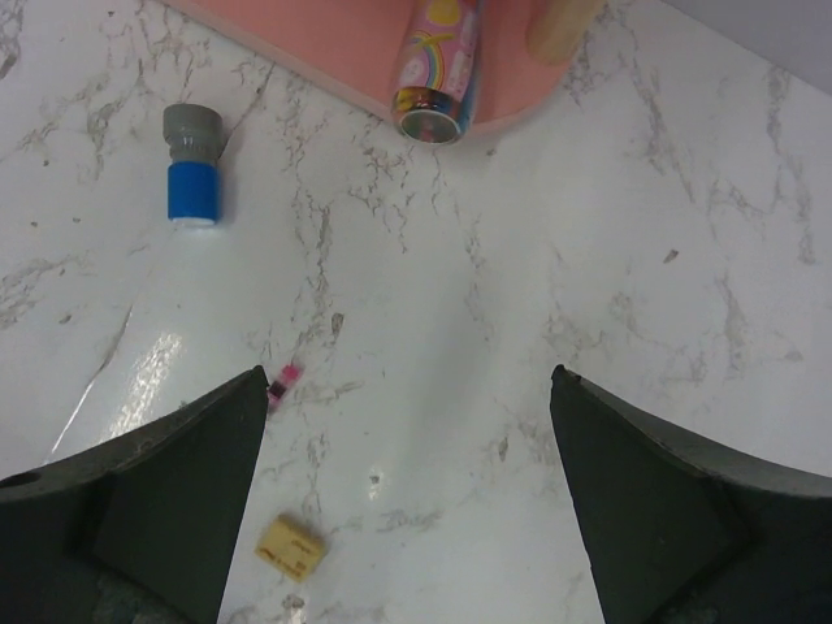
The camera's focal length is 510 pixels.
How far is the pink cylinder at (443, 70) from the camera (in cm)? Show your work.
Actual size ~ 4.0 cm
Edges: (398, 67), (475, 73)
Apparent size = sqrt((475 - 398)**2 + (73 - 67)**2) = 77 px
Depth = focal length * actual size / apparent size = 510 * 4.0 / 77 = 26.5 cm
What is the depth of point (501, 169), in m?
0.337
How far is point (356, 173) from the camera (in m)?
0.323
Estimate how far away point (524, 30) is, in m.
0.319
